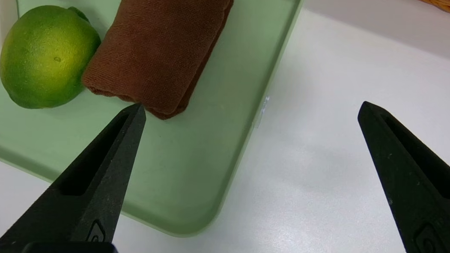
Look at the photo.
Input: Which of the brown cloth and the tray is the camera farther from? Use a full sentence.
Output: In this photo, of the brown cloth and the tray, the more distant one is the tray.
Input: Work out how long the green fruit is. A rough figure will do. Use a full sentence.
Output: Physically, the green fruit is about 0.08 m in length.
